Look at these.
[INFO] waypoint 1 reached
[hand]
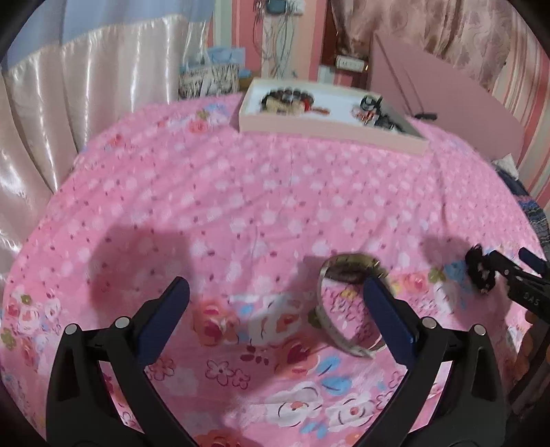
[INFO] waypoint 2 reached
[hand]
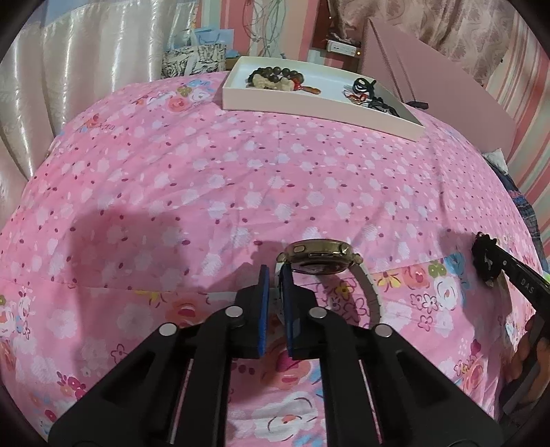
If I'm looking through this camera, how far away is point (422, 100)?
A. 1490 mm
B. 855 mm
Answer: B.
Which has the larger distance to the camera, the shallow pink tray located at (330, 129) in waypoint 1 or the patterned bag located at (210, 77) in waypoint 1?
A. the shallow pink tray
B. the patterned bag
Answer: B.
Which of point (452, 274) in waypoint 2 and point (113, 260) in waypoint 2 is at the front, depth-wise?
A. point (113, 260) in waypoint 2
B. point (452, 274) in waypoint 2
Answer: A.
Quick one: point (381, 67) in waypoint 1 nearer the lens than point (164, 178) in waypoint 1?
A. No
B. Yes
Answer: A.
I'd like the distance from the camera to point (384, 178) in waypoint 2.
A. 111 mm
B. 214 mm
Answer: B.
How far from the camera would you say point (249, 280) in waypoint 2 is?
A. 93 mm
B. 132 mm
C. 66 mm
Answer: B.
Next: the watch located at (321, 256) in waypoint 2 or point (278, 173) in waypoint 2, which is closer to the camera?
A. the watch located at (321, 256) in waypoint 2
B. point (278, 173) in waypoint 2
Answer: A.
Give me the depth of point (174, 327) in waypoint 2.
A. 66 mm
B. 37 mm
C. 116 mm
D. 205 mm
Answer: A.
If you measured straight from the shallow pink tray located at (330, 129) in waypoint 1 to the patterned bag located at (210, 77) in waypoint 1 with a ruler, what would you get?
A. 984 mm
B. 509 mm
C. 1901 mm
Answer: B.
